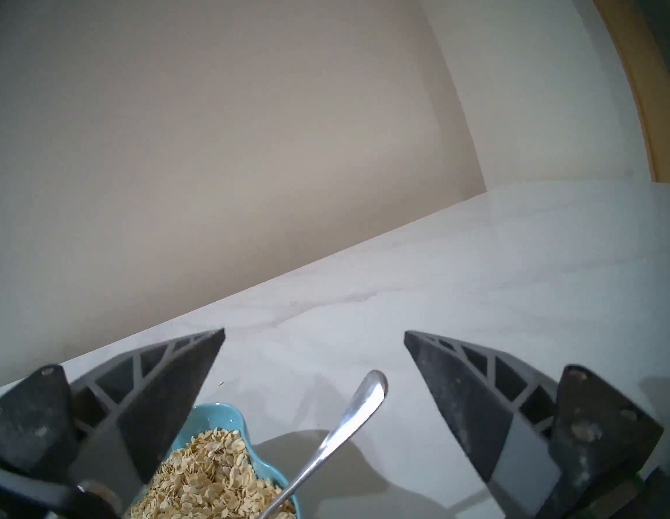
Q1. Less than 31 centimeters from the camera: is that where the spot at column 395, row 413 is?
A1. Yes.

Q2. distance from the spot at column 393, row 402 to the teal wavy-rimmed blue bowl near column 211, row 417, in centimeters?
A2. Measured in 3D, the distance from the spot at column 393, row 402 to the teal wavy-rimmed blue bowl near column 211, row 417 is 15.0 centimeters.

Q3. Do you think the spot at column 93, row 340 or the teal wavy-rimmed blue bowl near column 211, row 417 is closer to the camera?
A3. Measured from the camera, the closer of the spot at column 93, row 340 and the teal wavy-rimmed blue bowl near column 211, row 417 is the teal wavy-rimmed blue bowl near column 211, row 417.

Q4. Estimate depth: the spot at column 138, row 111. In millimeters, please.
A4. From the lens, the spot at column 138, row 111 is about 753 millimeters away.

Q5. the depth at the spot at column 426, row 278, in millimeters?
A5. From where the picture was taken, the spot at column 426, row 278 is about 431 millimeters away.

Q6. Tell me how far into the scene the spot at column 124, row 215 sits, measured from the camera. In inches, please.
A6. The estimated depth of the spot at column 124, row 215 from the camera is 31.9 inches.

